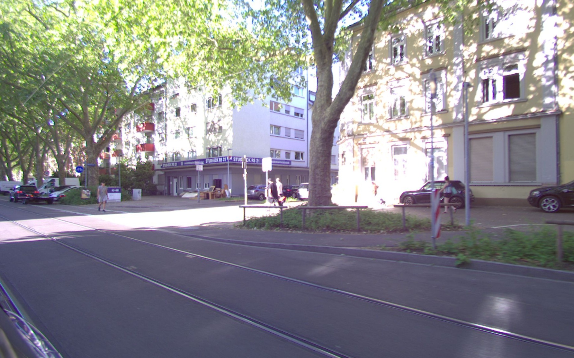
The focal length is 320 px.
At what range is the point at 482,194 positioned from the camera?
17.9m

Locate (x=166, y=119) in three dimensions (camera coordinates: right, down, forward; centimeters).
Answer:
(-1601, -770, 4299)

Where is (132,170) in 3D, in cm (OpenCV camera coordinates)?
(-2052, -107, 4289)

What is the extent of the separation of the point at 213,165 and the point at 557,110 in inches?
1157

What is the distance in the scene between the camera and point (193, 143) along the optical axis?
3844 cm

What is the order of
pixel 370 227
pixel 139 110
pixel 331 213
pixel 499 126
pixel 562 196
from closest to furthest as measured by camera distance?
pixel 370 227, pixel 331 213, pixel 562 196, pixel 499 126, pixel 139 110

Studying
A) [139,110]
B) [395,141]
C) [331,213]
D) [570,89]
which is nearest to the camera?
[331,213]

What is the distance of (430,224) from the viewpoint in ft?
33.4

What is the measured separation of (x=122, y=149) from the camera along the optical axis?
174 ft

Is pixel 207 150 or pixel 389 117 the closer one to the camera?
pixel 389 117

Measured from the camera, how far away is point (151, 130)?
45201 mm

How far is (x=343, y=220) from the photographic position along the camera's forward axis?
33.0 ft

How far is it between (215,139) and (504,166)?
27.1 metres

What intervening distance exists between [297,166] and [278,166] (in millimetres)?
3382

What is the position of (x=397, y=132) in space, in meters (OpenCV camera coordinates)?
(7.29, -2.98, 21.09)

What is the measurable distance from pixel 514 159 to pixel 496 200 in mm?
2315

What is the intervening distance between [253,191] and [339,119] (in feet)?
66.7

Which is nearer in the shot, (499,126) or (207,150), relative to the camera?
(499,126)

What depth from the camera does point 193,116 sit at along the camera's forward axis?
126ft

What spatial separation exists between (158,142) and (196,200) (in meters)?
17.2

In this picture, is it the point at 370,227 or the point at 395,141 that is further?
the point at 395,141

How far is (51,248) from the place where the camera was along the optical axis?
7765 mm

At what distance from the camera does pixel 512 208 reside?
16235 mm
